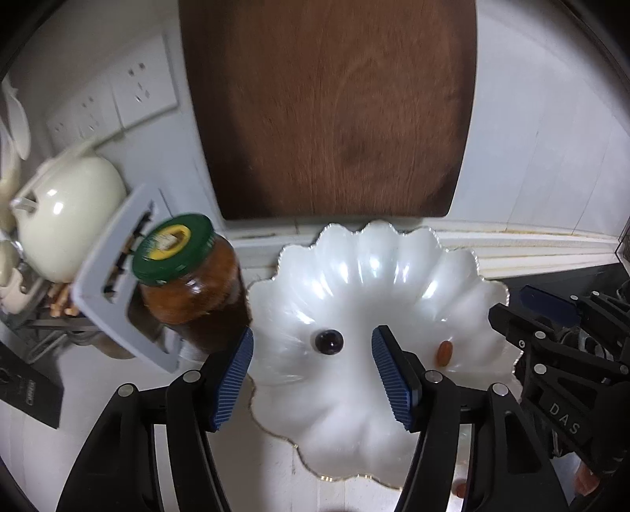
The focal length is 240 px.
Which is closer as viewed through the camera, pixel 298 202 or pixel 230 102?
pixel 230 102

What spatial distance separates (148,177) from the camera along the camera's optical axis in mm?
245

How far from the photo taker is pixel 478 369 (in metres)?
0.194

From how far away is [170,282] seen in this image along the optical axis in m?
0.160

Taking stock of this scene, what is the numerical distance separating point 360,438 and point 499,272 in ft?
1.050

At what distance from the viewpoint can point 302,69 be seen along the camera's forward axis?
0.150 metres

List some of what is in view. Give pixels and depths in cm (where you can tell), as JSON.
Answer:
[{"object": "cream teapot", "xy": [67, 221]}, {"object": "green-lidded jar", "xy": [185, 272], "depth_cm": 16.3}, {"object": "grey rack", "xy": [114, 292], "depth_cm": 16.1}, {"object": "white scalloped bowl", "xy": [366, 429], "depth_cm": 18.3}, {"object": "dark round fruit", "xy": [329, 342], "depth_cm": 23.2}, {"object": "brown wooden cutting board", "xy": [331, 110], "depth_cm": 17.8}]

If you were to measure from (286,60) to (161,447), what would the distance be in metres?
0.401

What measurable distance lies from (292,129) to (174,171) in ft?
0.523

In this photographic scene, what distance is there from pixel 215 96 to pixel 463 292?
13.19 inches

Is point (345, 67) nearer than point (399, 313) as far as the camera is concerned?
Yes

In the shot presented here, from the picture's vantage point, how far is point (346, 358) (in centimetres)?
24.0

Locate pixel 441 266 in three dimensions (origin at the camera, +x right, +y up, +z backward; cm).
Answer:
(16.1, 0.2, -27.0)

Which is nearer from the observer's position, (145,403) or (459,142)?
(145,403)

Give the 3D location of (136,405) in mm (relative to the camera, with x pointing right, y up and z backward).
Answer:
(-58, -45, -54)

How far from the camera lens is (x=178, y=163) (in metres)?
0.237

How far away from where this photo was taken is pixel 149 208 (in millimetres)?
227

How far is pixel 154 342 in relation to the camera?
0.208 metres
